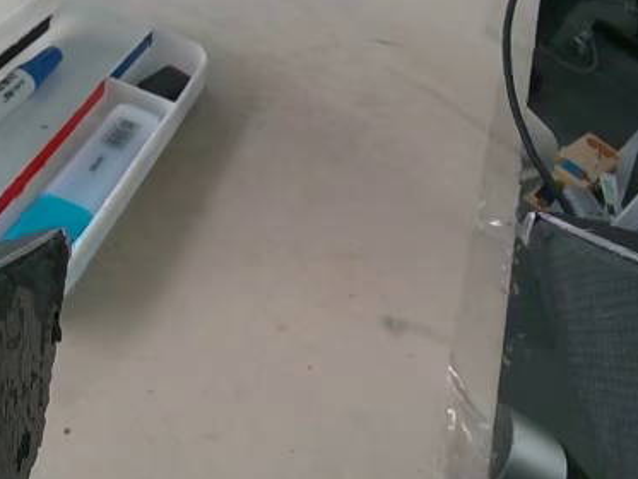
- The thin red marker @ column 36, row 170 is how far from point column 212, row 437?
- 0.132 m.
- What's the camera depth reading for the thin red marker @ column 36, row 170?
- 0.265 m.
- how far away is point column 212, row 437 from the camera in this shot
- 0.218 m.
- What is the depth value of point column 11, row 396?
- 0.076 m.
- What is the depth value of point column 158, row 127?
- 0.292 m.
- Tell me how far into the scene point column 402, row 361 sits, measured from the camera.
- 0.271 m.
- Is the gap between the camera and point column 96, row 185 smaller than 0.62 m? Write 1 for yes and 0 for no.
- 1
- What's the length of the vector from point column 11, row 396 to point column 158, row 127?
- 0.230 m.
